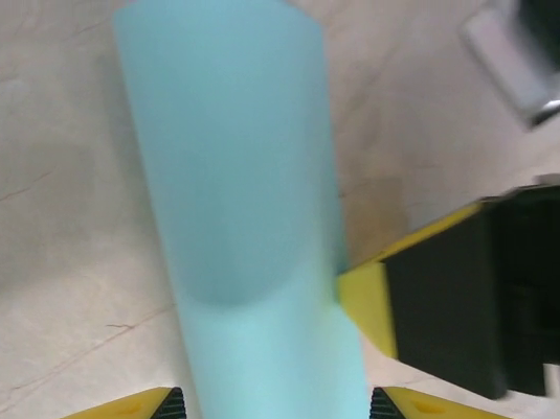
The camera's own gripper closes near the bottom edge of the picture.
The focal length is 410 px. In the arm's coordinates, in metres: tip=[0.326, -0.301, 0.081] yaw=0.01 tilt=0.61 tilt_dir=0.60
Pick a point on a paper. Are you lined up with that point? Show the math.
Paper: pixel (247, 241)
Where the gripper would land, going straight down: (195, 338)
Offset right in the image ≈ 0.014 m
Offset up in the image ≈ 0.033 m
Image right, in the arm's axes = (cos(yaw), sin(yaw)) = (cos(0.01), sin(0.01)) = (1.000, 0.010)
Image up, in the arm's axes = (-sin(yaw), cos(yaw)) = (-0.010, 1.000)
Move = offset right × image right + offset up × image up = 0.014 × (1.000, 0.010) + 0.033 × (-0.010, 1.000) = (0.014, 0.033) m
New position = tip + move = (0.326, -0.301) + (0.014, 0.033) = (0.340, -0.268) m
Distance to move = √(0.014² + 0.033²) = 0.036 m
Lined up (within 0.02 m)? 0.036 ≥ 0.02, so no
